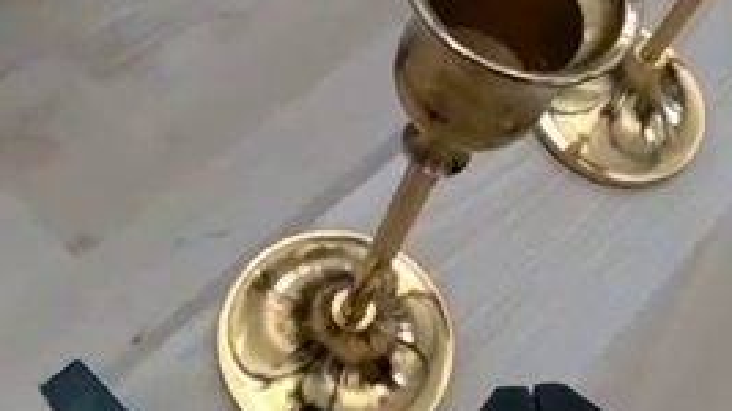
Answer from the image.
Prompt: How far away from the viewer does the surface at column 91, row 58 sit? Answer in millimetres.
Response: approximately 454 mm

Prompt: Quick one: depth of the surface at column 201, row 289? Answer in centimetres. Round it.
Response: approximately 41 cm

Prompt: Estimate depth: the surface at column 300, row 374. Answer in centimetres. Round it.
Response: approximately 24 cm

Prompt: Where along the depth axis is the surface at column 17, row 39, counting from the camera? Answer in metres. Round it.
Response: approximately 0.45 m

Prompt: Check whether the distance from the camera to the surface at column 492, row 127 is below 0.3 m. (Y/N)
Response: Y

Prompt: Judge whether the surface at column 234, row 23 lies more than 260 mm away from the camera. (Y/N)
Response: Y

